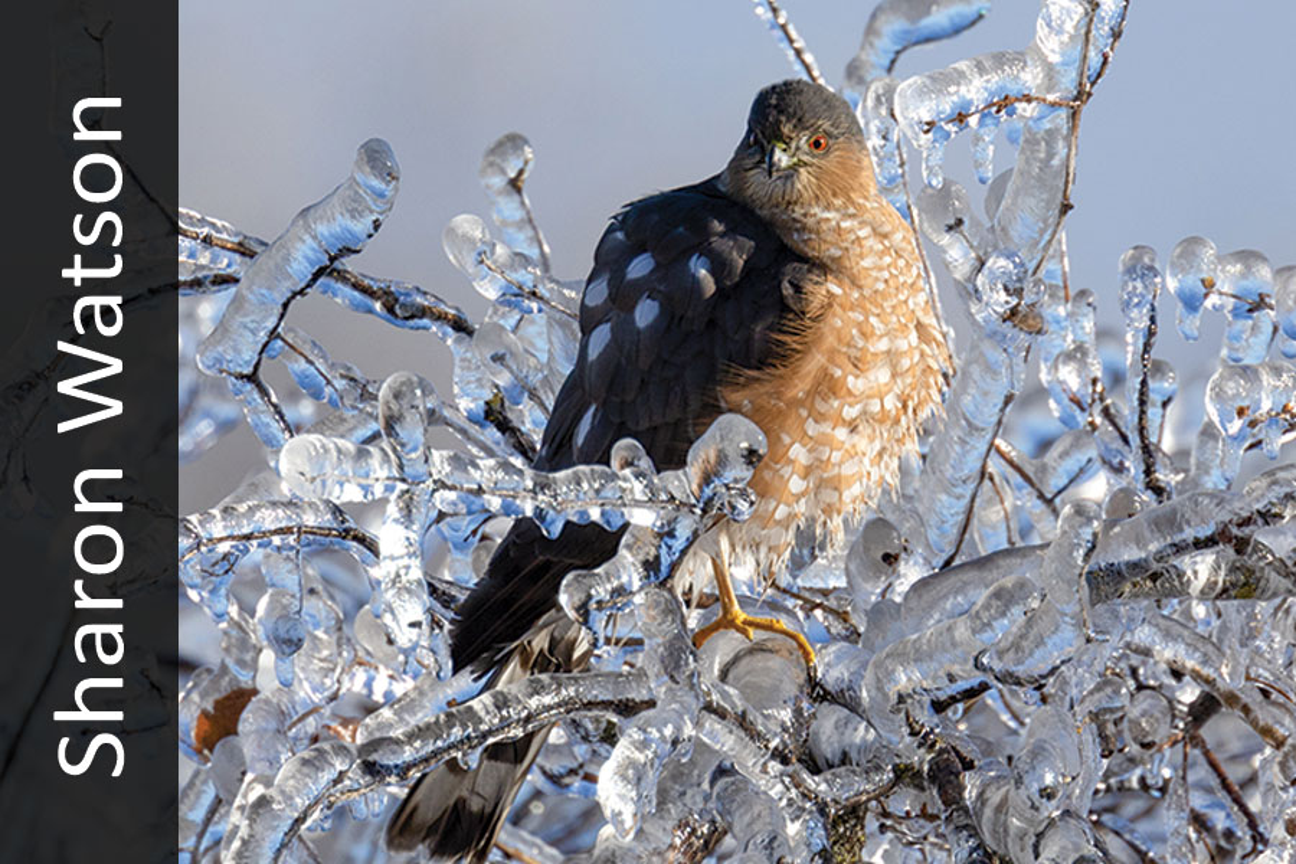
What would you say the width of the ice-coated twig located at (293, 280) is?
0.020 m
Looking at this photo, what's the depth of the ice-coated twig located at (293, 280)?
0.674 m
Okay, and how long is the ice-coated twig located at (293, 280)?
0.095 m
